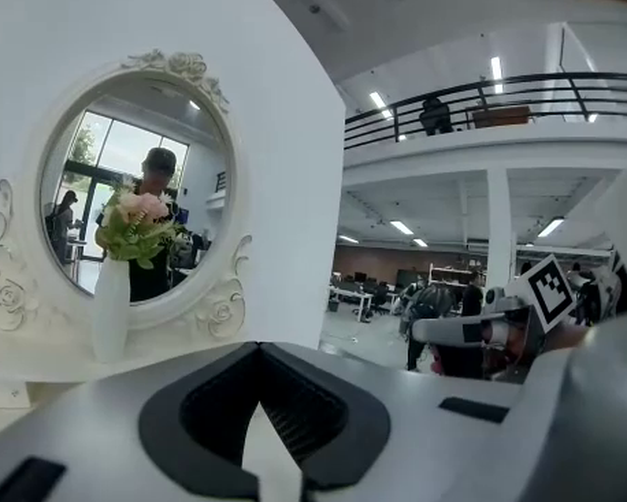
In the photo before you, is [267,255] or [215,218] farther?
[267,255]

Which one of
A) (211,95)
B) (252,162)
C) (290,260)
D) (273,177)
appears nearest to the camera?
(211,95)

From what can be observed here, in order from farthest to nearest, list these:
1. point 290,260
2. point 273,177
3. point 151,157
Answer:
1. point 290,260
2. point 273,177
3. point 151,157

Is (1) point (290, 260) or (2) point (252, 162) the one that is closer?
(2) point (252, 162)

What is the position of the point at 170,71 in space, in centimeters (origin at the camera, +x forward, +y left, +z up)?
(32.2, 32.4, 44.9)

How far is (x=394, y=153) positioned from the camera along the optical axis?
108.78 inches

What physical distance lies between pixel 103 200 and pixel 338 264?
213.10 inches

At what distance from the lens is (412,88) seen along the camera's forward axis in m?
4.081

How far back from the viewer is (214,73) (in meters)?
0.430

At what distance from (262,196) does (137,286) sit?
0.440 meters

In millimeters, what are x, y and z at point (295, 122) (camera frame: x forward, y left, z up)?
(731, 54, 505)

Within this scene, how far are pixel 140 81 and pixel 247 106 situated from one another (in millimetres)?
324

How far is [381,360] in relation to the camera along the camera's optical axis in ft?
10.535

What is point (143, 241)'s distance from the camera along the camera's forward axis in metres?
0.290

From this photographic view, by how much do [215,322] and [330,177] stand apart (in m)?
0.788

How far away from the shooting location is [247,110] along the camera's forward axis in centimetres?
54.2

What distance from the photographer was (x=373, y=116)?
354.5 centimetres

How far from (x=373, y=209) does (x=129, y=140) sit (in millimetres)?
4621

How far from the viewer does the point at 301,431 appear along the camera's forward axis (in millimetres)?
76

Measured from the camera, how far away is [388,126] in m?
3.088

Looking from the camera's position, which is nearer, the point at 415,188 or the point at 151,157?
the point at 151,157

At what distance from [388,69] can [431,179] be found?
3.285 meters

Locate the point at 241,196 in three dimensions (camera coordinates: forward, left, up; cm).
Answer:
(53.3, 19.4, 15.3)
